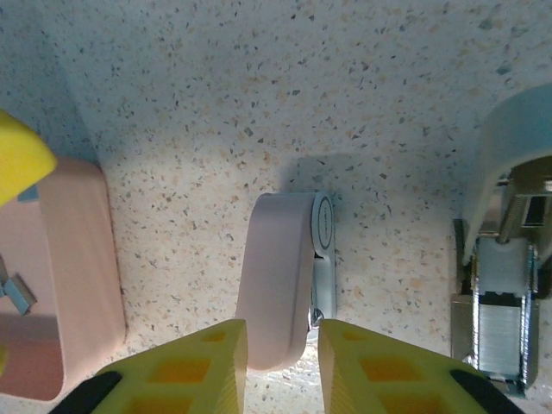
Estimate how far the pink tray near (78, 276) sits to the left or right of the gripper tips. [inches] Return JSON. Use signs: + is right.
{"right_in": -4.0}
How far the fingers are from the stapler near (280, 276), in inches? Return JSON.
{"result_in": 1.1}
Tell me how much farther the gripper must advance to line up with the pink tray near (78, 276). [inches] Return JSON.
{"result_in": 2.7}
